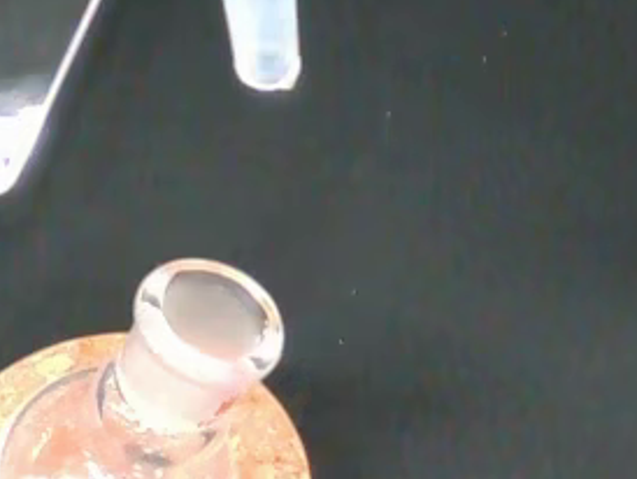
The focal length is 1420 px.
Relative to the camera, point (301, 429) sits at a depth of 33.1 cm.
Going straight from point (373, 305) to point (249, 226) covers 3.9 cm.
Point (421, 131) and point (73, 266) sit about 10.0 cm from each other.
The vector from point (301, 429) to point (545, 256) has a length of 8.0 cm.
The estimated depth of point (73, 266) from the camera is 35.5 cm.
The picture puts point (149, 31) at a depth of 40.1 cm.
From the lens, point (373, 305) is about 35.1 cm away.
